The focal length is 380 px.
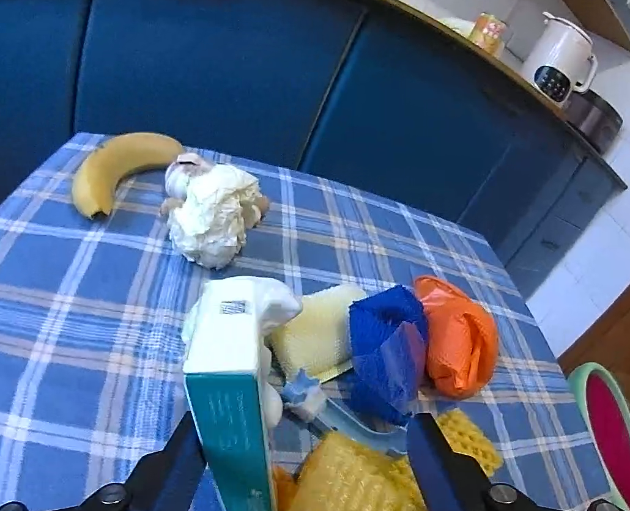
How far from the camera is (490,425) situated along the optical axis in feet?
0.765

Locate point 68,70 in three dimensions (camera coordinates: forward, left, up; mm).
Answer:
(386, 325, 267)

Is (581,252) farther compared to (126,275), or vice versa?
(581,252)

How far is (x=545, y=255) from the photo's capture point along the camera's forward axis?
1.241m

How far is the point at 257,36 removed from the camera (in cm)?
46.8

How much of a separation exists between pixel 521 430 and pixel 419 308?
136 mm

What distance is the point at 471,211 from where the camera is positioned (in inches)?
35.72

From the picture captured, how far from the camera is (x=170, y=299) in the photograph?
224 millimetres

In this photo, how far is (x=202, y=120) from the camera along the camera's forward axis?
0.526 metres

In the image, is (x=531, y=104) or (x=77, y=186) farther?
(x=531, y=104)

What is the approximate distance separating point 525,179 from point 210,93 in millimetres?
806

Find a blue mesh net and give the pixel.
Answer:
(388, 354)

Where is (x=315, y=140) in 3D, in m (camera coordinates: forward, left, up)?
(0.624, -0.002, 0.198)

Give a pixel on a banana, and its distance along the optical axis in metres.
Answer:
(118, 166), 0.287 metres

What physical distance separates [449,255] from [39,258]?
0.399 metres

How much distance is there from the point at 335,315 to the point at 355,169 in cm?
50.5

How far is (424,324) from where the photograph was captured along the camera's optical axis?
24.1cm

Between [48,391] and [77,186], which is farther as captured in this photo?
[77,186]

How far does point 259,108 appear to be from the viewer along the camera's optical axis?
1.797 feet
